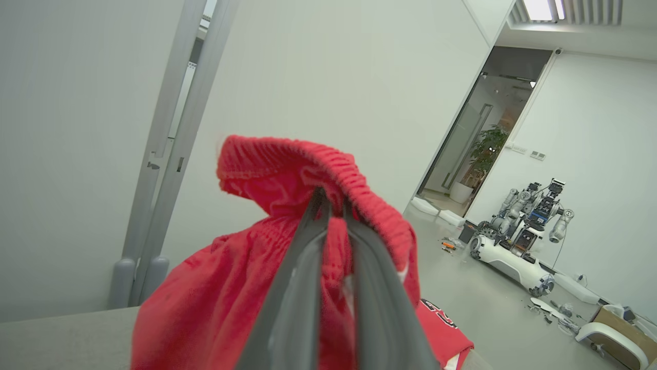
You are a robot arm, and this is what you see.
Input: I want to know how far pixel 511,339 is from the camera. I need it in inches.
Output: That's 52.5 in.
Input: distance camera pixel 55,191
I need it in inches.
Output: Somewhere near 16.9 in.
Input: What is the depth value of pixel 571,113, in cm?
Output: 293.6 cm, roughly.
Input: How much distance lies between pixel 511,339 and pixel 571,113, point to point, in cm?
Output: Just about 303.6 cm.
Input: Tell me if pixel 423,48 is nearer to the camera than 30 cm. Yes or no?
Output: No
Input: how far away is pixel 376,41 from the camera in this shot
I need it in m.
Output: Its depth is about 0.685 m.
